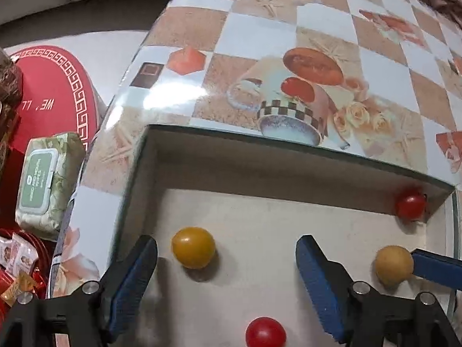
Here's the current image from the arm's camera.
distance camera to the shallow box (mm) = 122
the yellow tomato measured width (mm) = 23
the shallow box near column 287, row 149 distance from the yellow tomato near column 193, row 247 (mm) = 69
